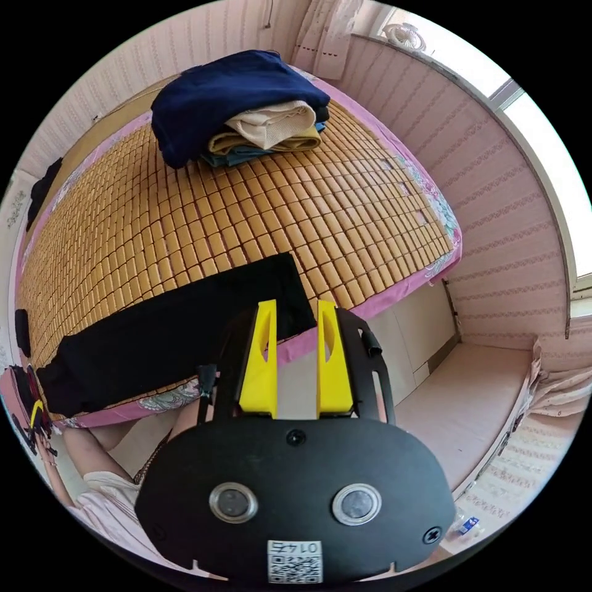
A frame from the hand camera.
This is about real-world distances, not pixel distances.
The spot at (446,301) and the spot at (361,225) sit about 41 inches from each other.
From the viewpoint of this photo, the spot at (375,278) is 10 inches away.
The spot at (446,301) appears at a camera distance of 34 inches.
The spot at (361,225) is at a depth of 10 inches.
Between the spot at (358,173) and the spot at (254,224), the one more in the foreground is the spot at (254,224).
The distance between the lens and the spot at (376,235) is 10 inches.
